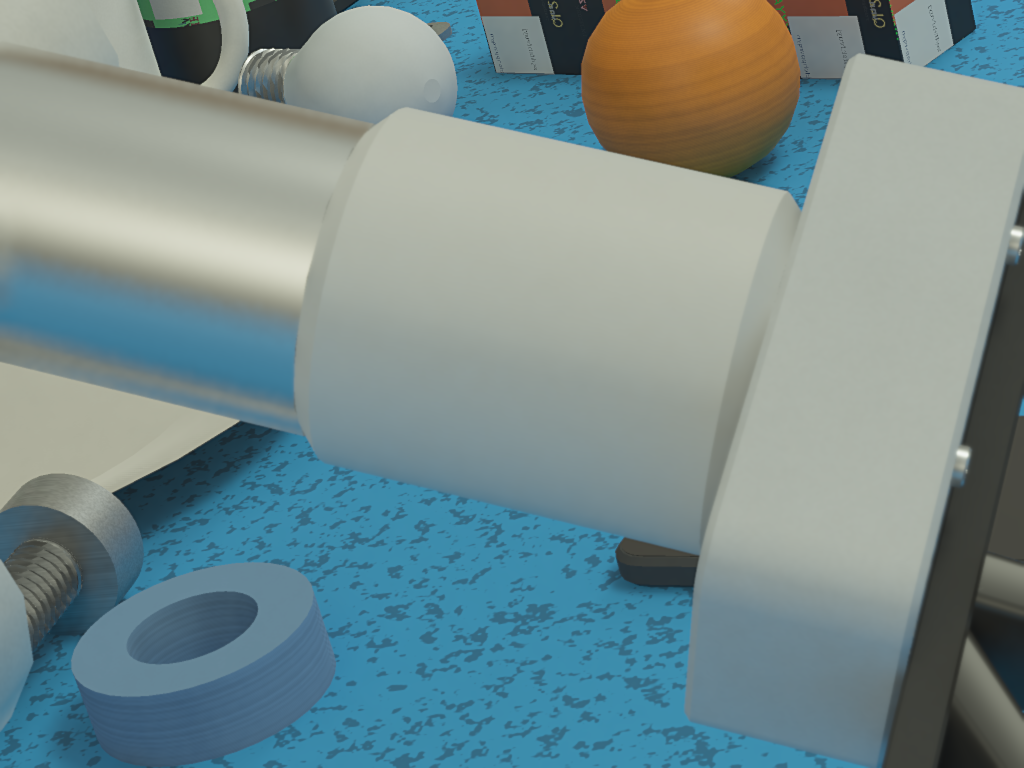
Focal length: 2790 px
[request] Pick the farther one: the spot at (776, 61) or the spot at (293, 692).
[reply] the spot at (776, 61)
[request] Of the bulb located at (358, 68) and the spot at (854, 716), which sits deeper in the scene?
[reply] the bulb located at (358, 68)
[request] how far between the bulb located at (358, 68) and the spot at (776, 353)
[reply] ~62.2 centimeters
